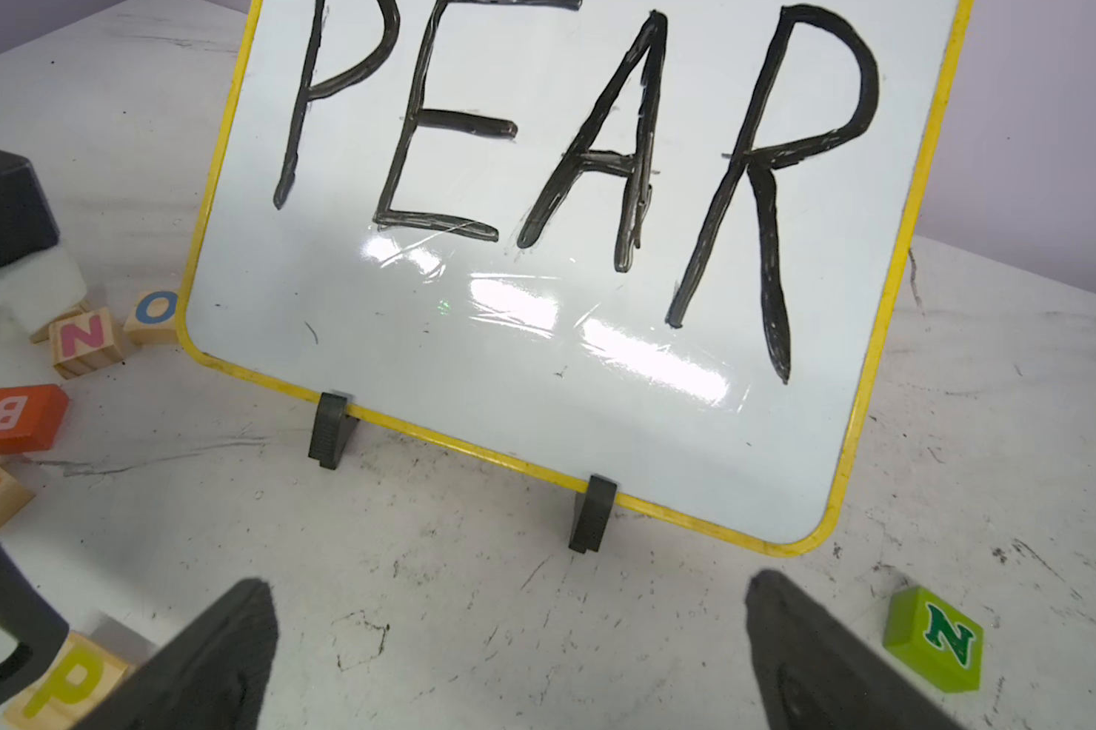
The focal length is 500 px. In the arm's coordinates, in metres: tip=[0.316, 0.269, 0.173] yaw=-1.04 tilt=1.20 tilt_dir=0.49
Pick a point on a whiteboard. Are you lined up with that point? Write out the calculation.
Whiteboard: at (506, 348)
Where the gripper would land if lowered straight down: (474, 710)
Gap right in the picture ≈ 0.007 m
Gap up in the picture ≈ 0.133 m
Picture right, in the arm's axes = (cos(yaw), sin(yaw)) = (cos(-1.04), sin(-1.04)) = (0.506, -0.862)
Picture up, in the arm's axes = (-sin(yaw), cos(yaw)) = (0.862, 0.506)
Move = gap right × picture right + gap up × picture up = 0.007 × (0.506, -0.862) + 0.133 × (0.862, 0.506) = (0.118, 0.061) m
Target = tip + move = (0.316, 0.269) + (0.118, 0.061) = (0.434, 0.330) m
Distance to move = √(0.118² + 0.061²) = 0.133 m
Lined up (within 0.02 m)? 0.133 ≥ 0.02, so no
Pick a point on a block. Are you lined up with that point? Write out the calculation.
Block: at (930, 634)
Where the gripper would land if lowered straight down: (474, 710)
Gap right in the picture ≈ 0.210 m
Gap up in the picture ≈ 0.028 m
Picture right, in the arm's axes = (cos(yaw), sin(yaw)) = (cos(-1.04), sin(-1.04)) = (0.506, -0.862)
Picture up, in the arm's axes = (-sin(yaw), cos(yaw)) = (0.862, 0.506)
Move = gap right × picture right + gap up × picture up = 0.210 × (0.506, -0.862) + 0.028 × (0.862, 0.506) = (0.130, -0.167) m
Target = tip + move = (0.316, 0.269) + (0.130, -0.167) = (0.446, 0.102) m
Distance to move = √(0.130² + (-0.167)²) = 0.212 m
Lined up (within 0.02 m)? 0.212 ≥ 0.02, so no
